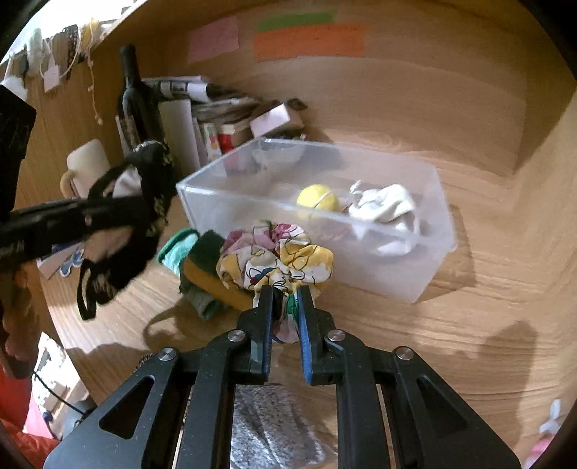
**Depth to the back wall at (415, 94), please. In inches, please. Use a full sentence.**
From the viewpoint of this photo, the back wall at (415, 94) is 10 inches away.

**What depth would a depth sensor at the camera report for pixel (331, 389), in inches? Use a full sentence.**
The depth of pixel (331, 389) is 5 inches.

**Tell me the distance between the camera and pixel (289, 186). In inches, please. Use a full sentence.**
Along the camera's viewing axis, pixel (289, 186) is 13 inches out.

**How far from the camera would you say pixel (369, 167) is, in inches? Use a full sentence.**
In this image, the depth of pixel (369, 167) is roughly 10 inches.

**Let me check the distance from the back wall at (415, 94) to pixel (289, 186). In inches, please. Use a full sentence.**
Taking depth into account, the back wall at (415, 94) and pixel (289, 186) are 11 inches apart.

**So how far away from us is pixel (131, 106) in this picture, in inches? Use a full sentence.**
The distance between the camera and pixel (131, 106) comes out to 9 inches.

